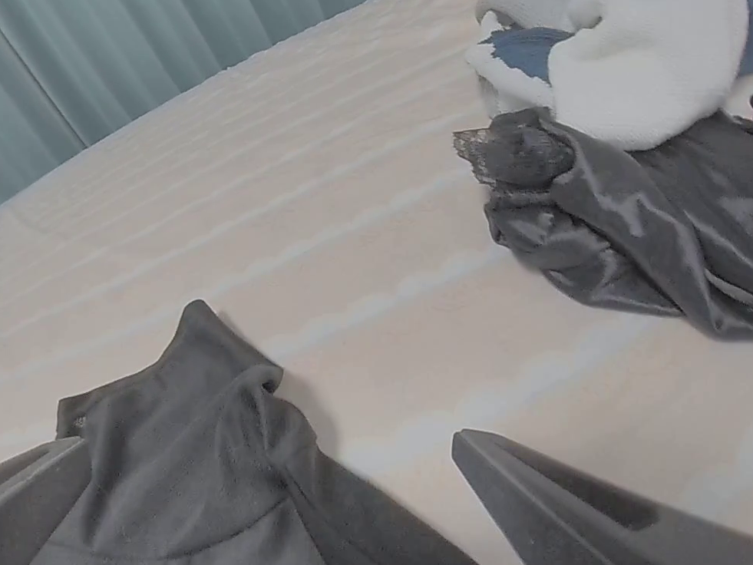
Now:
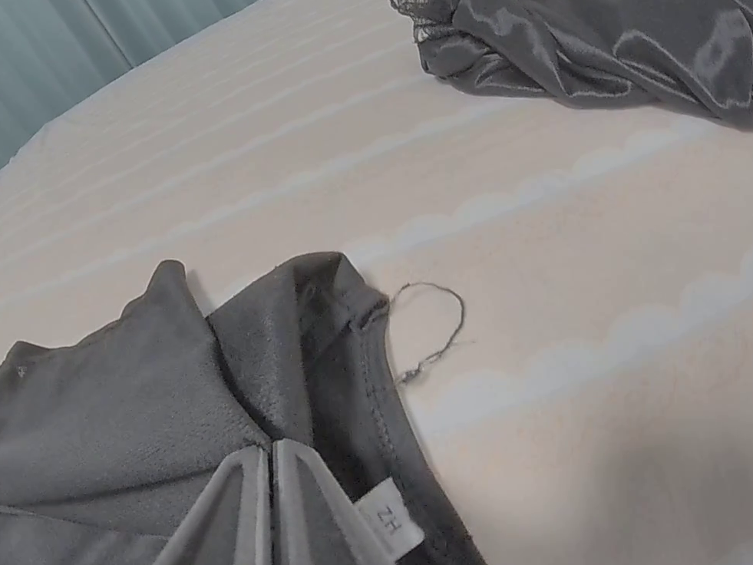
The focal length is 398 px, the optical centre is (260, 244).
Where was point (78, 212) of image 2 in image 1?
[35, 397]
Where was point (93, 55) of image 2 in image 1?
[43, 135]
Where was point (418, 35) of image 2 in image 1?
[491, 198]
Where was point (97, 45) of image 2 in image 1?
[47, 124]
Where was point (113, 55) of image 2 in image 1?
[64, 134]
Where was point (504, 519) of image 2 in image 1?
out of view
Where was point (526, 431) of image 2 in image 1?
out of view
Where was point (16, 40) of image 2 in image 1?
out of view
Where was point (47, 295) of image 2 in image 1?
hidden
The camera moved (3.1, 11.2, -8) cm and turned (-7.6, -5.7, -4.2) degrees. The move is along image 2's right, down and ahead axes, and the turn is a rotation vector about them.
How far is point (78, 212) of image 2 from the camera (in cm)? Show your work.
In image 1: (35, 397)
Lens distortion: too large to triangulate
Depth: about 41.5 cm
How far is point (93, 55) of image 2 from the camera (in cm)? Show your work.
In image 1: (43, 135)
Lens distortion: too large to triangulate
Depth: about 149.7 cm
